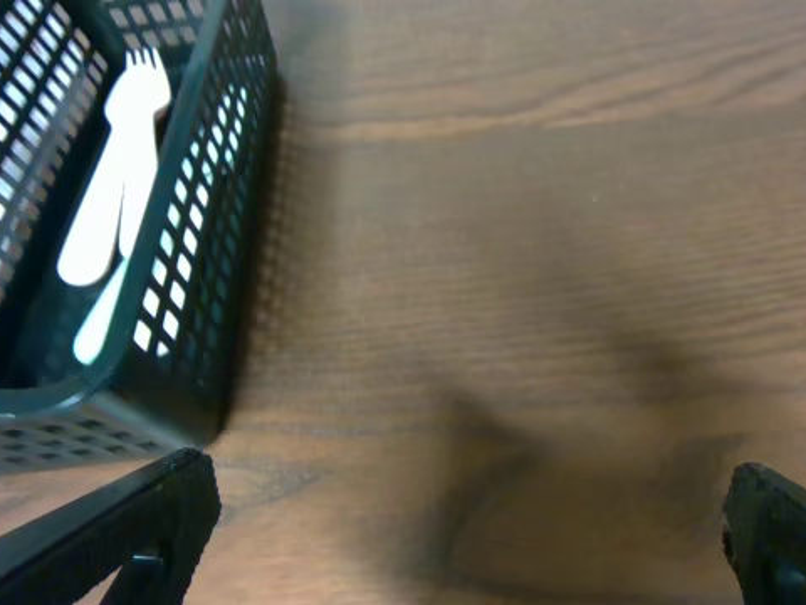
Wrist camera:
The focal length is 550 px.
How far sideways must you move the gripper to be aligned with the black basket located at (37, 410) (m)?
0.117 m to the left
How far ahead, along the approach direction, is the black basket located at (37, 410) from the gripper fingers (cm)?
4.9 cm
